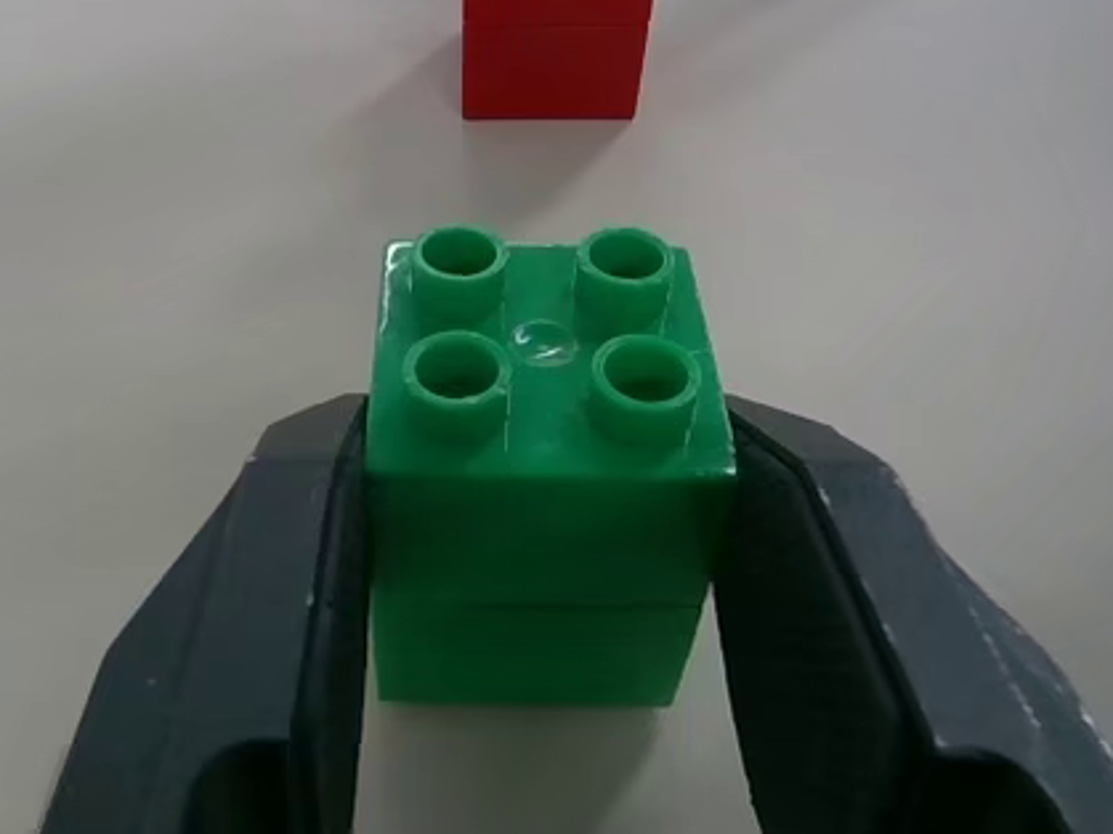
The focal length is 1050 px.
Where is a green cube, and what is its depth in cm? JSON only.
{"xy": [548, 415], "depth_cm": 8.9}
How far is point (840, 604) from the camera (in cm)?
6.9
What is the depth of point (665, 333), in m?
0.10
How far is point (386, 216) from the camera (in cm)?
15.9
